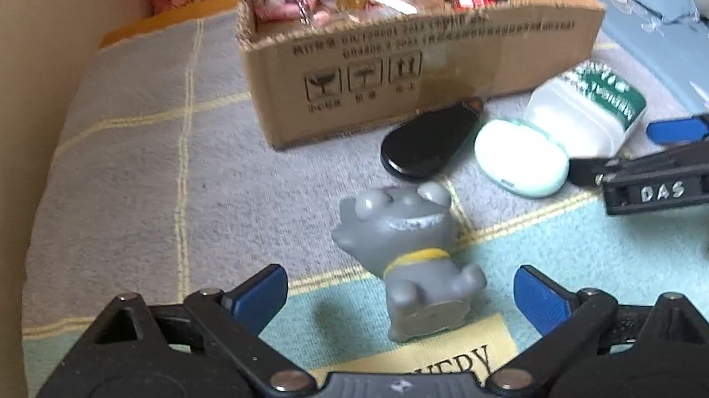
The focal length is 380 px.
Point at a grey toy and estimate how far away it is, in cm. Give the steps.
Location: (400, 233)
Edges: (379, 189), (439, 330)
Size in the image = sqrt((439 - 379)**2 + (330 - 189)**2) = 153 px
Physical size ~ 6.8 cm
Depth = focal length * physical size / size in the image = 380 * 6.8 / 153 = 16.9 cm
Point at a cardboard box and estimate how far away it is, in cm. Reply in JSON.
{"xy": [316, 85], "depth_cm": 20.0}
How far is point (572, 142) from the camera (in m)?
0.219
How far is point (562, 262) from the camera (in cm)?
19.3
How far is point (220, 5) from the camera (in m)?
0.347
